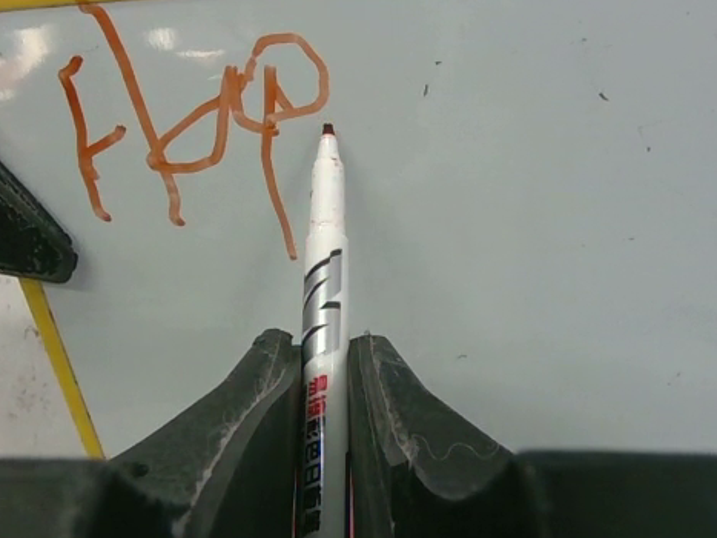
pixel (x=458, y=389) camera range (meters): 0.217
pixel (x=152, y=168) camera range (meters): 0.173
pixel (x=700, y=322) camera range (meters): 0.207
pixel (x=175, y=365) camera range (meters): 0.209
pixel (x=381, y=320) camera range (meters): 0.201
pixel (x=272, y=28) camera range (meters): 0.155
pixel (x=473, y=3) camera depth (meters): 0.154
